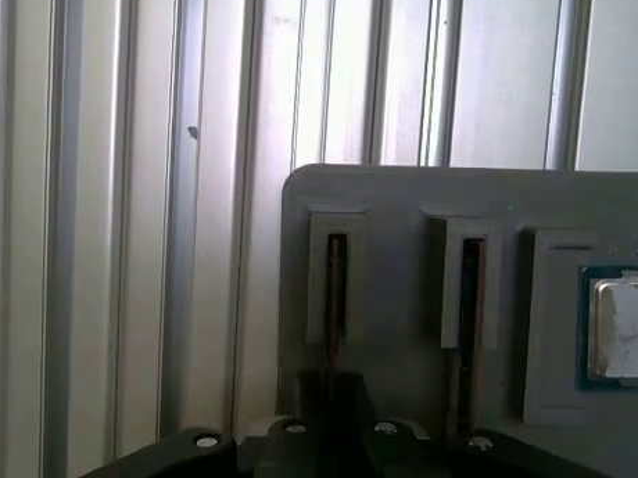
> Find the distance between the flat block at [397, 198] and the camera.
approximately 166 mm
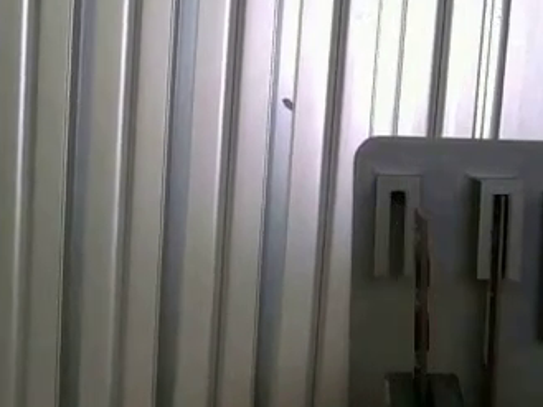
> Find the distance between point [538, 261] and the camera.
approximately 234 mm
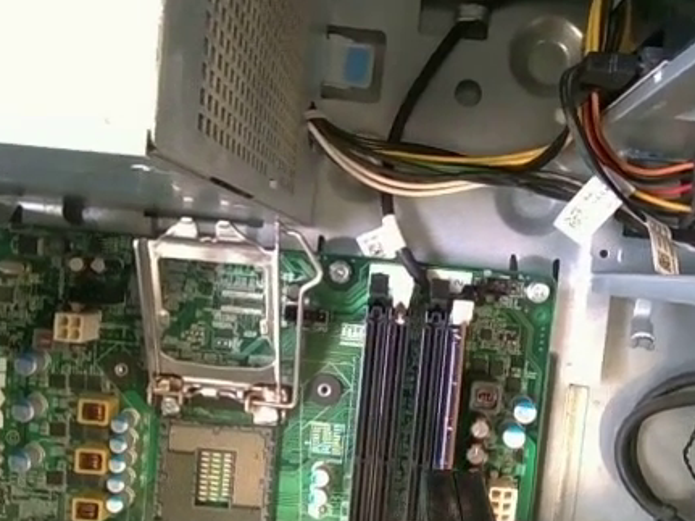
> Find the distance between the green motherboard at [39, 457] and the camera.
approximately 237 mm
